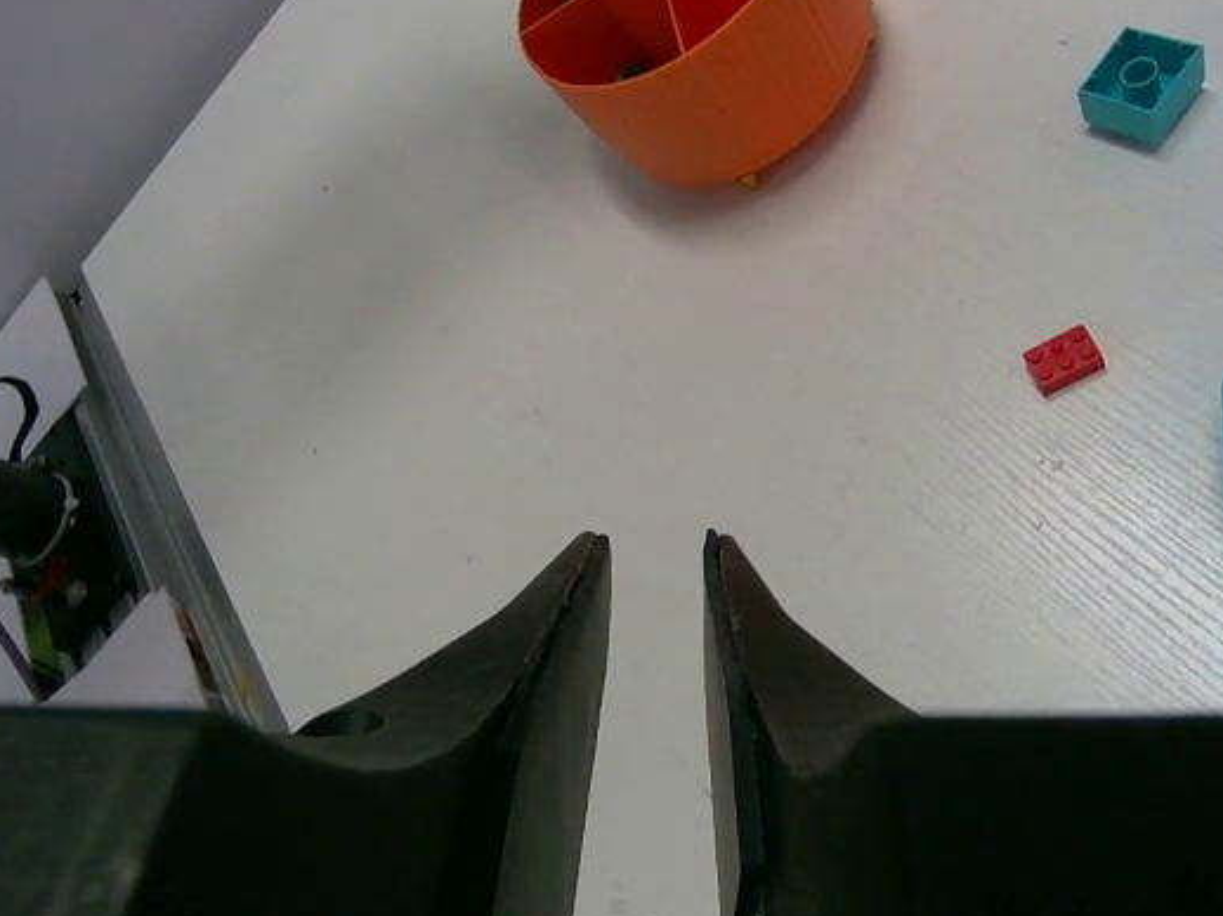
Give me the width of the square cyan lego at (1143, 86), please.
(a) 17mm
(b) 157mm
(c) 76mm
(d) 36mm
(d)
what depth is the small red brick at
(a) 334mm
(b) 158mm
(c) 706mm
(a)
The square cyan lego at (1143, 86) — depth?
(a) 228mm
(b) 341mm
(b)
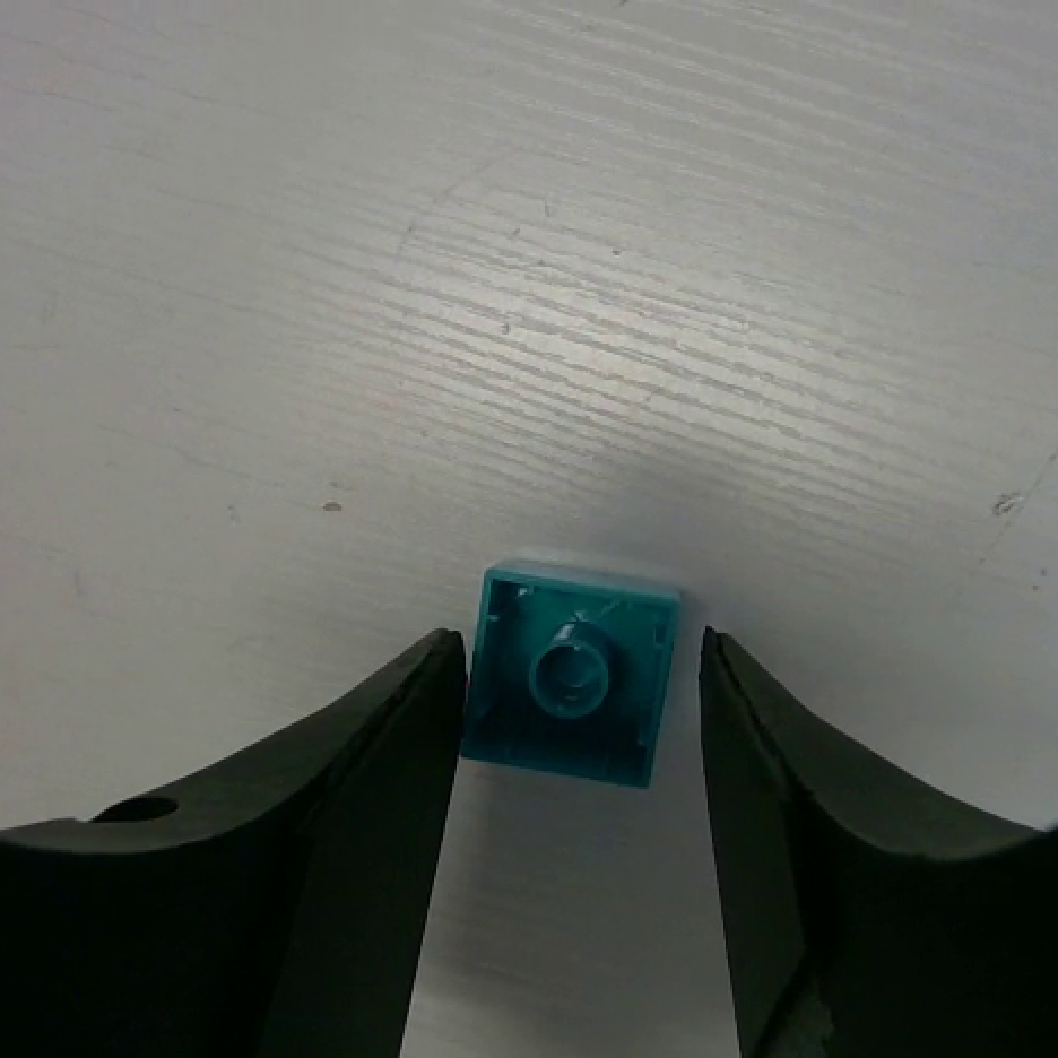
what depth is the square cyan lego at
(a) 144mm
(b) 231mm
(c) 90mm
(a)
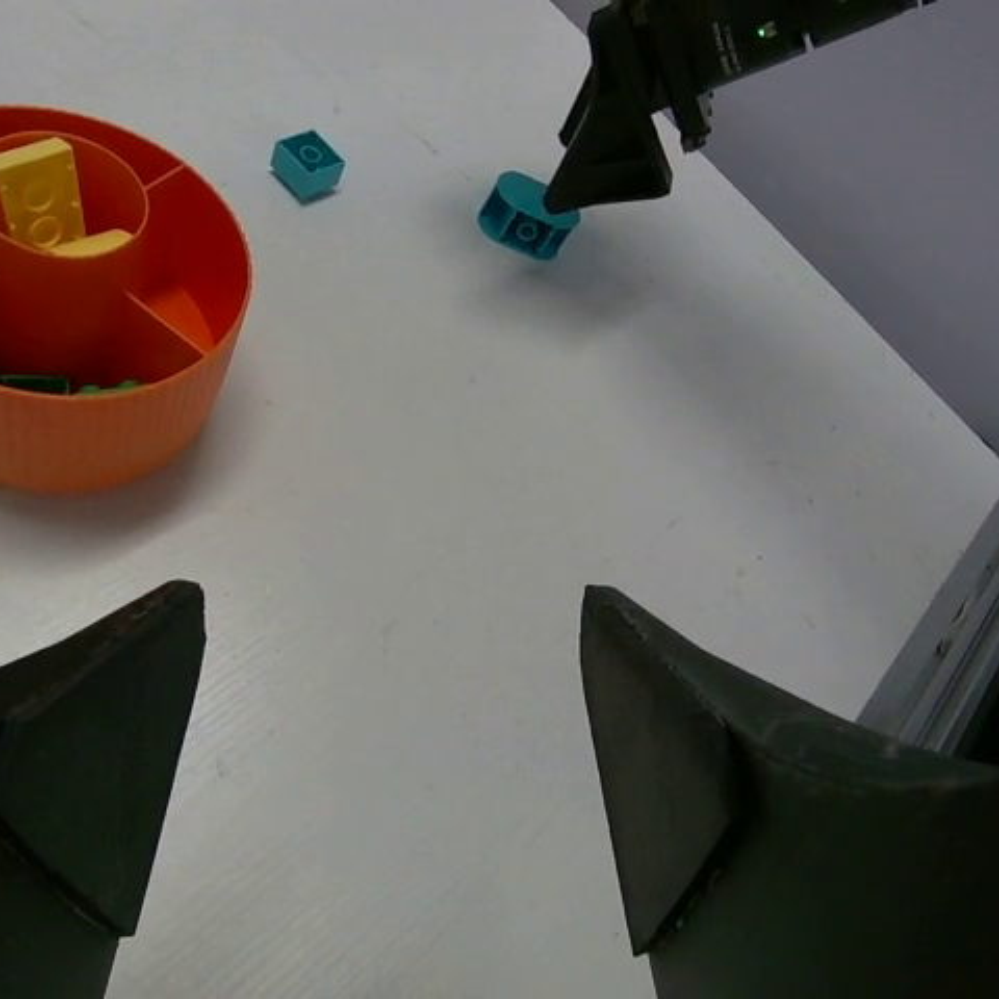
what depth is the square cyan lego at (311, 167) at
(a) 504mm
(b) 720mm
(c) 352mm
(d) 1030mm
(a)
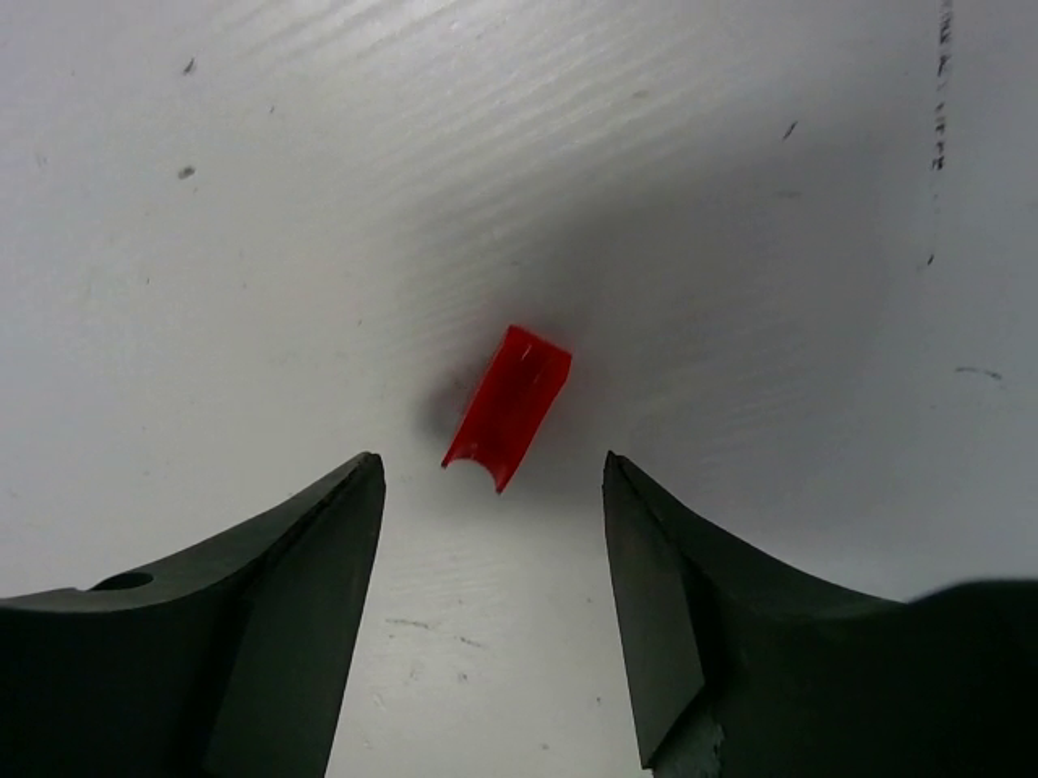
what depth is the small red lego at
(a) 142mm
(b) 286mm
(a)
